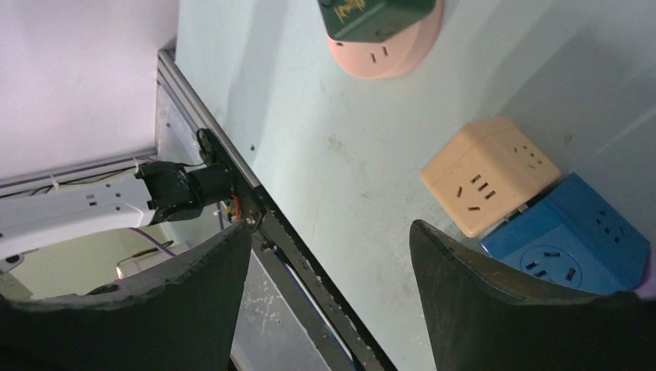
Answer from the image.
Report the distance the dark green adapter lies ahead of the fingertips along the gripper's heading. 5.1 inches
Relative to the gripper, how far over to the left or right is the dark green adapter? 0.8 inches to the right
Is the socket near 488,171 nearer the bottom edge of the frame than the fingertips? no
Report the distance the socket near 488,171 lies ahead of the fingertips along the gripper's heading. 2.0 inches
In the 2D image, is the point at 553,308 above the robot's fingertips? no
